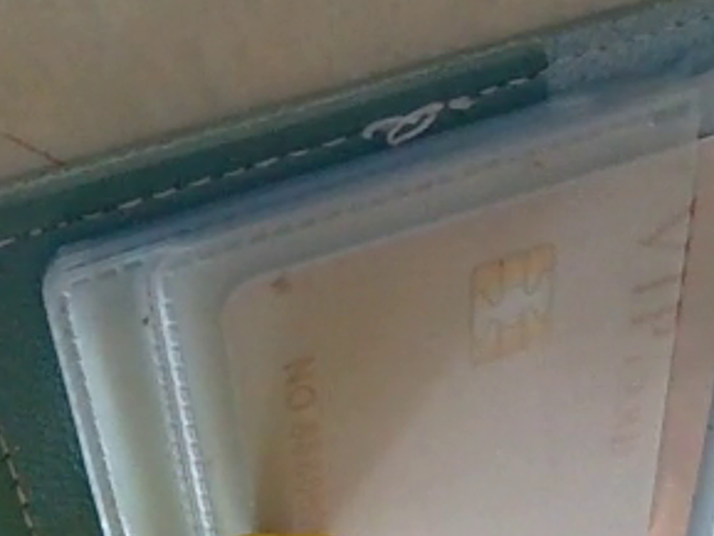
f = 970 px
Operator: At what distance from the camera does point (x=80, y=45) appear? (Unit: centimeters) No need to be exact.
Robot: roughly 7 cm
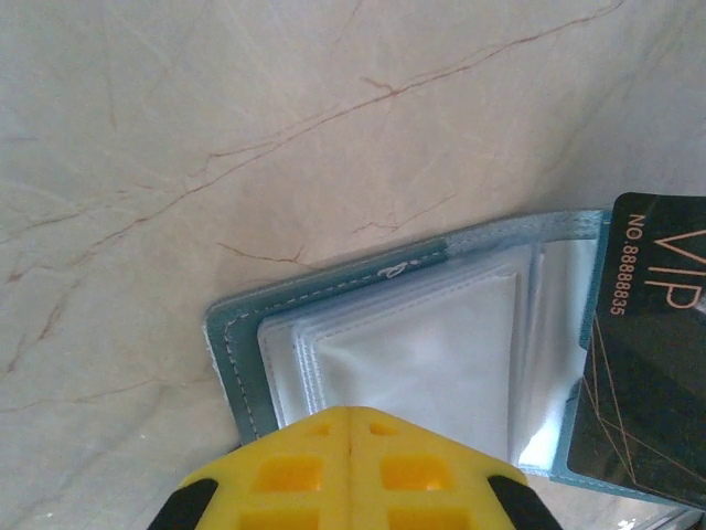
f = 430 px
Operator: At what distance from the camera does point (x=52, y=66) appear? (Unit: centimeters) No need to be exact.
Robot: roughly 6 cm
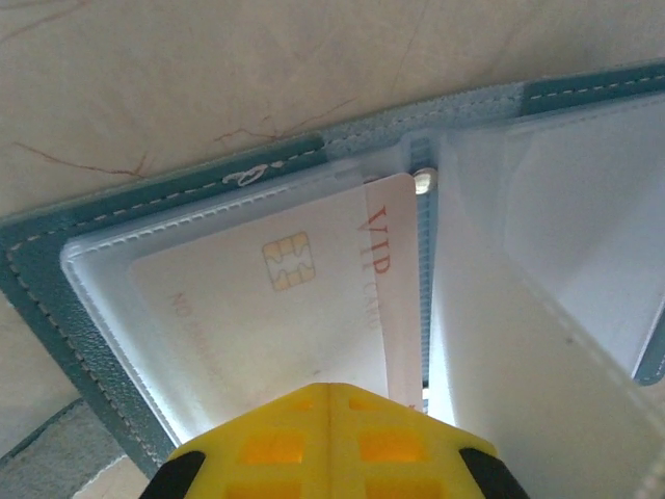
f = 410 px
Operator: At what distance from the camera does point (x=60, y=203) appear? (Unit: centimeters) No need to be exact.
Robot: roughly 7 cm
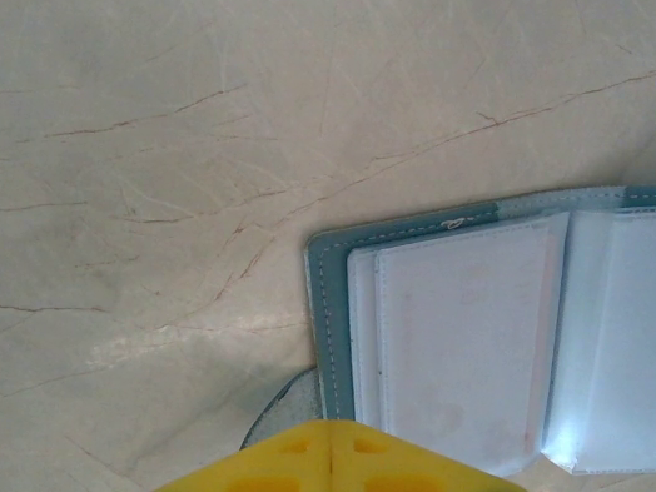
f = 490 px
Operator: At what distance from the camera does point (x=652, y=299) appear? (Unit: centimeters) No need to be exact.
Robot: roughly 15 cm
